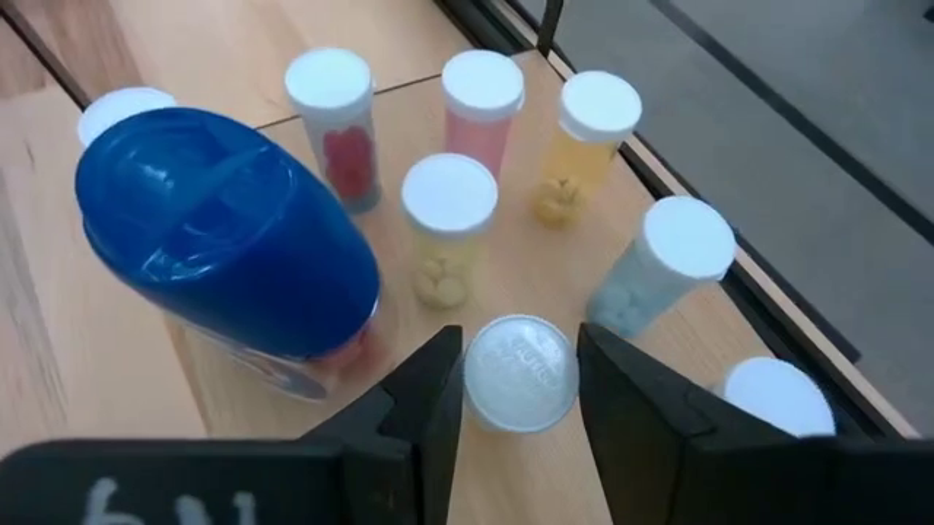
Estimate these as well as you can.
Give the depth of the white-capped bottle located at (520, 371) relative to the camera.

109 millimetres

Quick check: how far is the large blue bottle located at (219, 239) from the white-capped bottle located at (520, 371)?

68 millimetres

Hey, how wide's the large blue bottle located at (219, 239)?

40 millimetres

